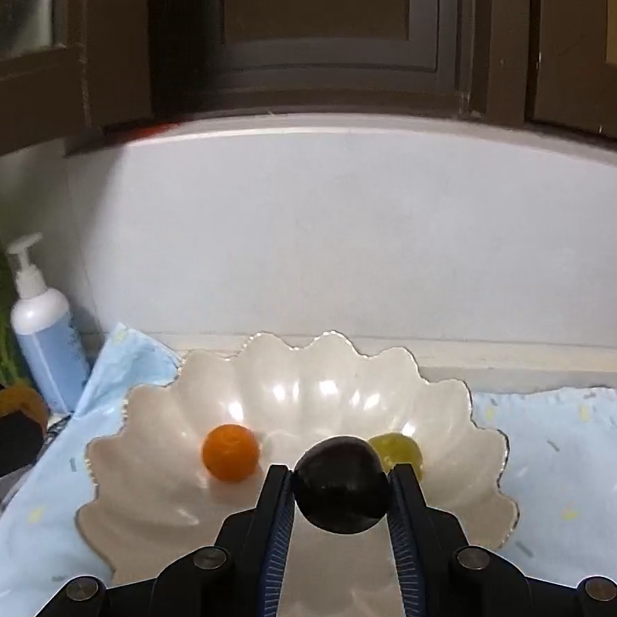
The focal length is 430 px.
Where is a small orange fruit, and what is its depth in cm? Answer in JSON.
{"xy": [230, 451], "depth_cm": 30.8}
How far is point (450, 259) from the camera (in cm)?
34.8
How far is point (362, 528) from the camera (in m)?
0.115
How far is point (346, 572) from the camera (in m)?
0.258
